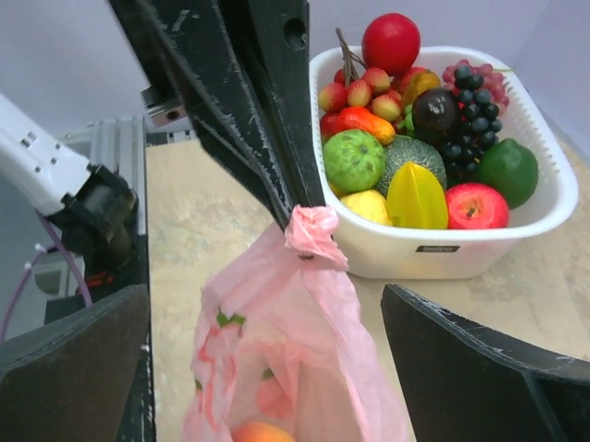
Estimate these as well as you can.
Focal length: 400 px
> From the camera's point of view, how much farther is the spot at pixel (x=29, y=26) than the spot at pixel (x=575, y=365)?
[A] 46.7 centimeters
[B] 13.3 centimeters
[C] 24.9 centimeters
A
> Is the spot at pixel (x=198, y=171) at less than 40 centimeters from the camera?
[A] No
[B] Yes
A
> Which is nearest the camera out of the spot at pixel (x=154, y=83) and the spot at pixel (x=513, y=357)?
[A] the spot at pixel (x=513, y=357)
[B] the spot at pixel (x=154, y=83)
A
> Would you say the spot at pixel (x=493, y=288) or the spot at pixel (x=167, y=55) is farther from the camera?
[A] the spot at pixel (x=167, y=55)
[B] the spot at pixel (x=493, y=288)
B
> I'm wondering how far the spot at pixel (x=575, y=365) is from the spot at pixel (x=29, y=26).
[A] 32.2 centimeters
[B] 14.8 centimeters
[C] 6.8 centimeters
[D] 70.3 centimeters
D
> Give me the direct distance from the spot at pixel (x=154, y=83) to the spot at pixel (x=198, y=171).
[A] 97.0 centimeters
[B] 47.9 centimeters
B
